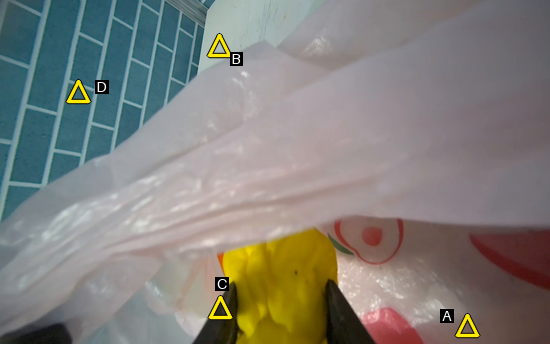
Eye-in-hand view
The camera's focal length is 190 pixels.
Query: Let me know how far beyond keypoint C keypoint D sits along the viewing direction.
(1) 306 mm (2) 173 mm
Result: 1
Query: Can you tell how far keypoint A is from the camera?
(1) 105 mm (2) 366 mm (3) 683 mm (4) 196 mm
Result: 1
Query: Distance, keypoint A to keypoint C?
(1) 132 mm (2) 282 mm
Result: 1
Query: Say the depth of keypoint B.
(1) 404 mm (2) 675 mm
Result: 1
